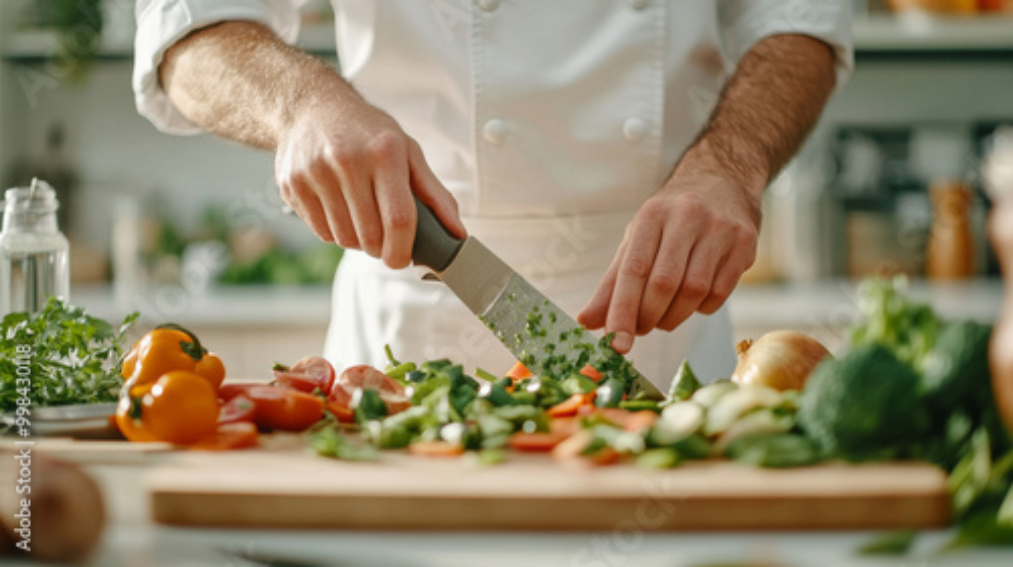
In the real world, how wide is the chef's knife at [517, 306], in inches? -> 1.8 in
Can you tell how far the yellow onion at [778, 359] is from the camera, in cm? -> 126.1 cm
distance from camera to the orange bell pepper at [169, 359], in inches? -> 51.6 in
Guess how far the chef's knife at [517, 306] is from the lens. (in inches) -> 52.9 in
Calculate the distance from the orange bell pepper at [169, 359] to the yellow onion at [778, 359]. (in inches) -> 17.7 in
